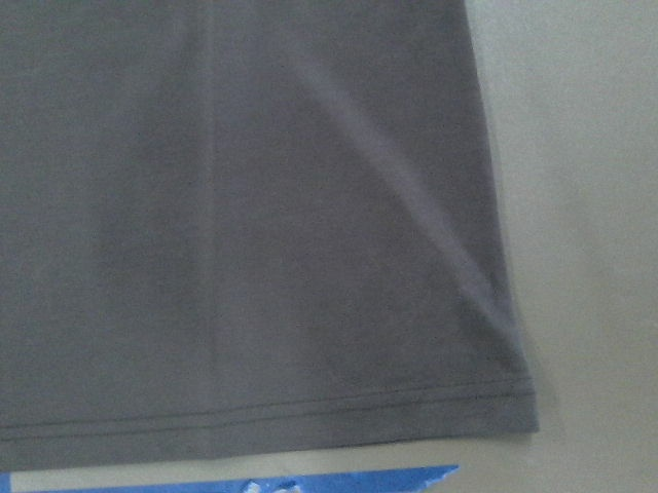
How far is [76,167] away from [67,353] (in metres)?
0.091

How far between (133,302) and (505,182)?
0.591 feet

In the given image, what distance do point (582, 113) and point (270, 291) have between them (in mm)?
161

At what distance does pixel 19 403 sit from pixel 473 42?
273 millimetres

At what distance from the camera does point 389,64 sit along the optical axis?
0.224 metres

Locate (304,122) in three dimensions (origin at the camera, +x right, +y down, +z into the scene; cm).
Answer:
(-1.2, -5.8, 22.5)

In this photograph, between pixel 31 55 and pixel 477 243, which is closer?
pixel 477 243

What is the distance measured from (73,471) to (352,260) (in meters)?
0.163

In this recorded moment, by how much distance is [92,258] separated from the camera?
0.752 ft

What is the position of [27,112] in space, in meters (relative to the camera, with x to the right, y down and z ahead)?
(-0.155, -0.068, 0.243)

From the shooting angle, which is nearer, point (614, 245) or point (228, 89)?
point (614, 245)

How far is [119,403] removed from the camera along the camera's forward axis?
0.719 ft

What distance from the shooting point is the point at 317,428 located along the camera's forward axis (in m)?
0.210

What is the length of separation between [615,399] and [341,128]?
0.166m

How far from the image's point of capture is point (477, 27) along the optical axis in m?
0.222

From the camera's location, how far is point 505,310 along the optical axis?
206 mm

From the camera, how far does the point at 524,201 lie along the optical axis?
211mm

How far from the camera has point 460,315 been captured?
0.683 feet

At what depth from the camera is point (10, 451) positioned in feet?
0.732

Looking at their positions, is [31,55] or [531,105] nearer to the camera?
[531,105]

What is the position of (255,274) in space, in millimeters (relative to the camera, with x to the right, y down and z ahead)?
(-35, 14, 220)
